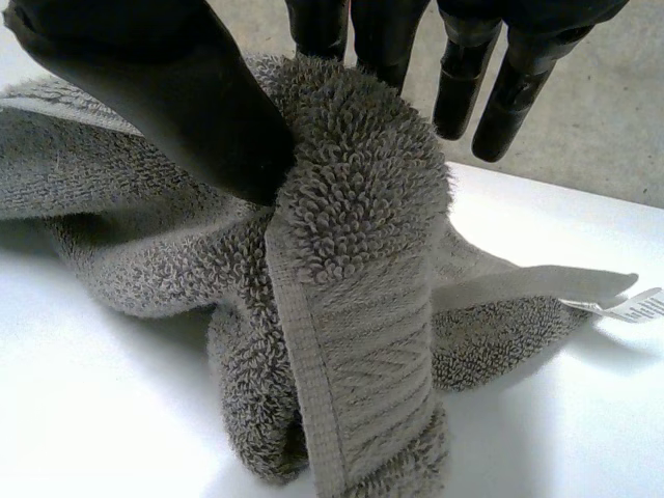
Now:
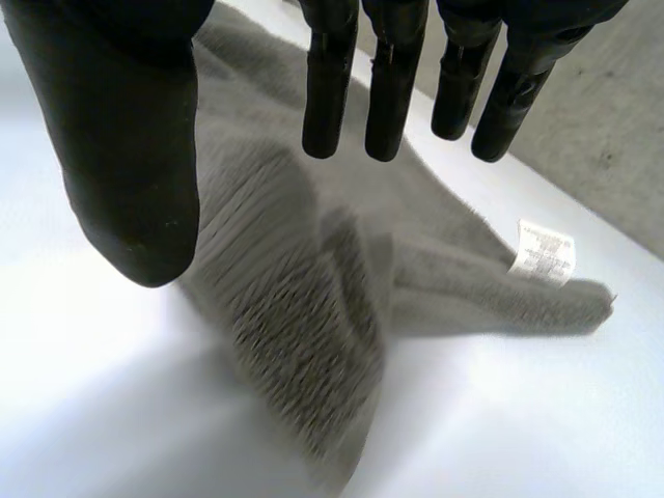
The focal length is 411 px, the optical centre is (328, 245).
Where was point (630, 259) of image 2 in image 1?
[579, 208]
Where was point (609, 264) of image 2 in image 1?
[561, 221]
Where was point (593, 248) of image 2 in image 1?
[540, 212]
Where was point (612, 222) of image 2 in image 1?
[546, 179]
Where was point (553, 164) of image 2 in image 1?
[466, 148]
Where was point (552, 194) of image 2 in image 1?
[478, 177]
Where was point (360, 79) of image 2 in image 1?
hidden
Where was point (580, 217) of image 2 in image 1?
[514, 187]
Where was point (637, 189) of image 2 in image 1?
[552, 140]
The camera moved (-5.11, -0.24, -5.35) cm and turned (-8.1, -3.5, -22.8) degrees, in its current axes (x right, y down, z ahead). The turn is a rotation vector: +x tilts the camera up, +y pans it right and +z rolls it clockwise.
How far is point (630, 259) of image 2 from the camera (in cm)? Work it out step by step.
In image 1: (579, 208)
Lens distortion: small
With the camera's turn undone = (579, 208) rotated by (8.1, 3.5, 22.8) degrees = (622, 258)
Disparity in x = 622 - 630 = -8 px, too small to triangulate
Depth by eye ~ 55.3 cm
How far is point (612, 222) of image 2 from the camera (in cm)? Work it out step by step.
In image 1: (546, 179)
Lens distortion: small
With the camera's turn undone = (546, 179) rotated by (8.1, 3.5, 22.8) degrees = (604, 217)
Disparity in x = 604 - 612 = -8 px, too small to triangulate
Depth by eye ~ 61.9 cm
